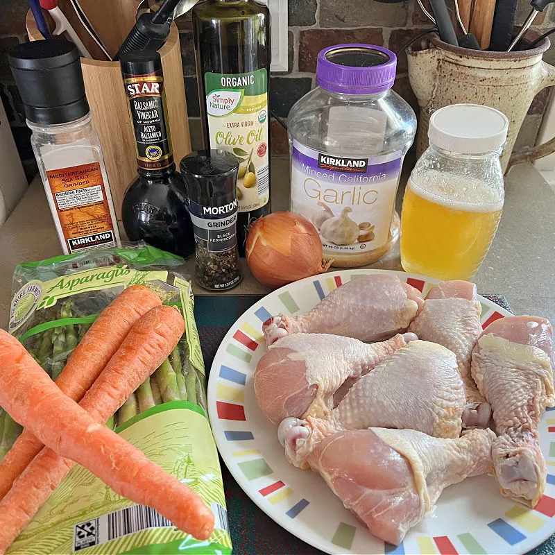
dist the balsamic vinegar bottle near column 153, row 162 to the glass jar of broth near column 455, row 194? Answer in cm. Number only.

24.3

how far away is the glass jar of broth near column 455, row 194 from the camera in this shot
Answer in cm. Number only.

65.8

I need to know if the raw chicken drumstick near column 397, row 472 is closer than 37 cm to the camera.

nope

